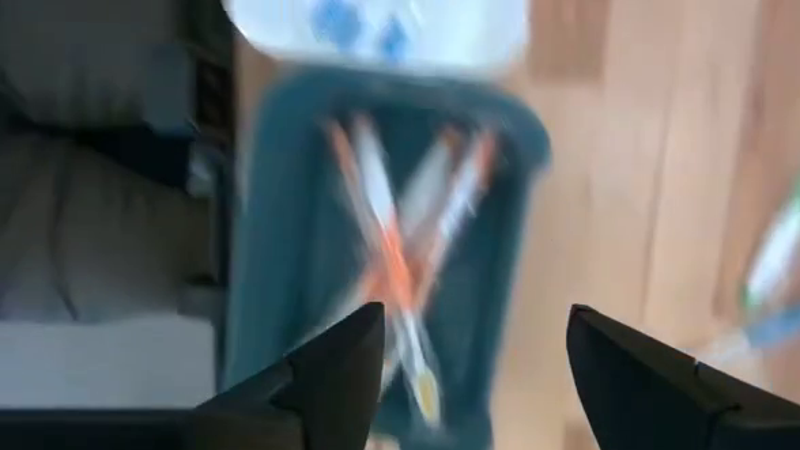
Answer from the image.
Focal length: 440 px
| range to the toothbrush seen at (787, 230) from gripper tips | 0.27 m |
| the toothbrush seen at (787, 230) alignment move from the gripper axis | 0.21 m to the right, then 0.03 m down |
